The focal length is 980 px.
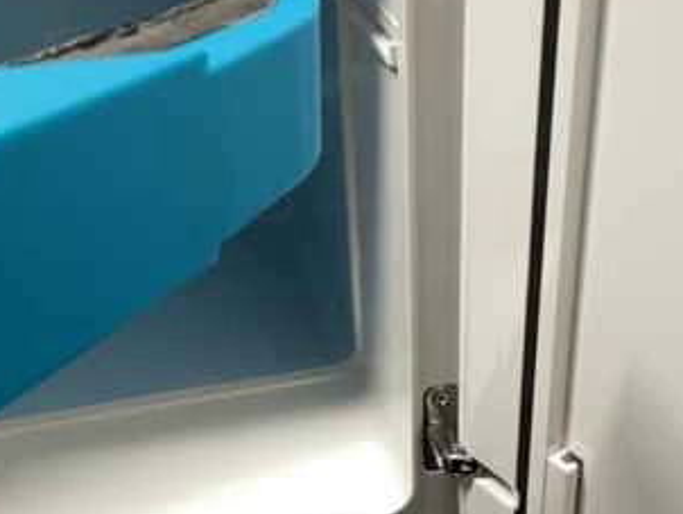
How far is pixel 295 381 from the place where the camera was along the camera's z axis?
15.79 inches

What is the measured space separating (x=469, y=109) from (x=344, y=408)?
16.5cm

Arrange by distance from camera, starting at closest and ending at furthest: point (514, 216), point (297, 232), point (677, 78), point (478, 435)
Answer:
point (677, 78)
point (514, 216)
point (478, 435)
point (297, 232)

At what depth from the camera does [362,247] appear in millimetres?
362

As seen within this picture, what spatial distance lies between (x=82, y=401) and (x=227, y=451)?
0.066 m

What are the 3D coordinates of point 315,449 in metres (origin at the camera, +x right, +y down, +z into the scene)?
(-0.010, 0.071, 0.370)

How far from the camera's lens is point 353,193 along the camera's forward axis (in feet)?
1.185

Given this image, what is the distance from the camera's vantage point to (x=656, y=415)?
0.247m

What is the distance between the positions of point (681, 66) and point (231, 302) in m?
0.281

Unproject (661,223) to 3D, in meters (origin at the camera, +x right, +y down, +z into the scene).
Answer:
(0.073, -0.008, 0.224)

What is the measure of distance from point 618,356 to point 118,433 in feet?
0.678

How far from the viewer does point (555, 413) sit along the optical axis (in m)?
0.274

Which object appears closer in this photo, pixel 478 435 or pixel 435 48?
pixel 435 48

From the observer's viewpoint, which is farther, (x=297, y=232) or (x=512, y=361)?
(x=297, y=232)

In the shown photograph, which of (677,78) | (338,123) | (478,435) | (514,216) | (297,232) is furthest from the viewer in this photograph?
(297,232)

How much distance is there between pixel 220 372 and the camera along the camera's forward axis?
40.8cm

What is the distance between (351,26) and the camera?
1.040ft

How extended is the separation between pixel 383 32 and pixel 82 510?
19.6 cm

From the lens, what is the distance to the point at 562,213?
0.242 m

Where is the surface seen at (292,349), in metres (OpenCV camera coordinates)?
(-0.020, 0.039, 0.417)

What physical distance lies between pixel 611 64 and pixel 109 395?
0.255 m

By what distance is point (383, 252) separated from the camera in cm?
33.2

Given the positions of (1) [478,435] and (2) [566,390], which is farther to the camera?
(1) [478,435]
